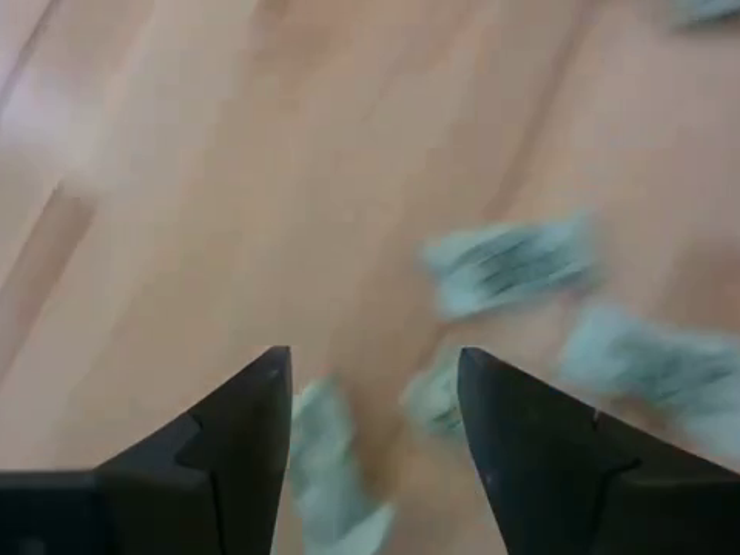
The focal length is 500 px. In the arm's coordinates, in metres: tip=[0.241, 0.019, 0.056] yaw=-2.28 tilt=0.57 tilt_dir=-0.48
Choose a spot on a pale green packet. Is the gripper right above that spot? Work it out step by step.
Pale green packet: pixel (713, 380)
Where the gripper would land: (387, 374)
Error right in the image ≈ 0.098 m
Error up in the image ≈ -0.002 m
Image right, in the arm's axes = (cos(yaw), sin(yaw)) = (cos(-2.28), sin(-2.28)) = (-0.651, -0.759)
Image up, in the arm's axes = (-sin(yaw), cos(yaw)) = (0.759, -0.651)
Move = error right * image right + error up * image up = 0.098 * (-0.651, -0.759) + (-0.002) * (0.759, -0.651) = (-0.065, -0.073) m
New position = tip + move = (0.241, 0.019) + (-0.065, -0.073) = (0.176, -0.054) m
Distance to move = sqrt((-0.065)^2 + (-0.073)^2) = 0.098 m
Lined up (within 0.02 m)? 0.098 >= 0.02, so no
